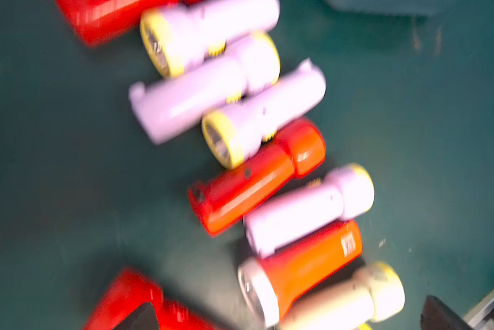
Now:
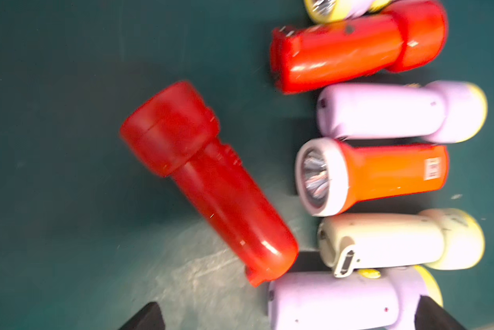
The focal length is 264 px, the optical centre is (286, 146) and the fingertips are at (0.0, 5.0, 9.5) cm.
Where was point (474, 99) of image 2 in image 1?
[360, 178]
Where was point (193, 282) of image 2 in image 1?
out of view
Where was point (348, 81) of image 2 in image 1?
[260, 203]
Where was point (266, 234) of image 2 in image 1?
out of view
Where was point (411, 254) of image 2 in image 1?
[351, 321]
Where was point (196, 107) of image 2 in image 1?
[142, 289]
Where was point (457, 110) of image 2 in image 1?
[351, 193]
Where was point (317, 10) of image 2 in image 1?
[221, 158]
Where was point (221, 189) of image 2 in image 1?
out of view
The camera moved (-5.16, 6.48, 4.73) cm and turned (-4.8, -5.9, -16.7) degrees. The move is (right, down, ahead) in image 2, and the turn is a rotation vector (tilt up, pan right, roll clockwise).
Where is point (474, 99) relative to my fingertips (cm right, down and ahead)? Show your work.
Same point in image 1: (360, 178)
Lens distortion: small
With the camera's turn undone = (360, 178) rotated by (4.8, 5.9, 16.7) degrees = (379, 181)
Parallax in x = 379 - 474 = -95 px
Pixels from centre = 379 - 286 = 93 px
Depth = (focal length * move right - pixels from centre * move ahead) / parallax = (264 * (-5.16) - 93 * 4.73) / (-95) = (-1362.24 - 439.89) / (-95) = -1802.13 / (-95) = 19.0 cm
Right of the camera: about 13.5 cm
Down from the camera: about -3.2 cm
Offset = (right, down, depth) - fingertips = (13.5, -3.2, 19.0) - (0.0, 5.0, 9.5) = (13.5, -8.2, 9.5) cm
Would closing now pinch that exact spot? no
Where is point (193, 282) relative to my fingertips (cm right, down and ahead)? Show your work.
Same point in image 1: out of view, so can't triangulate
Depth: about 18.0 cm
Right of the camera: about -6.4 cm
Down from the camera: about 8.6 cm
Offset = (right, down, depth) - fingertips = (-6.4, 8.6, 18.0) - (0.0, 5.0, 9.5) = (-6.4, 3.6, 8.5) cm
Would closing now pinch that exact spot? no
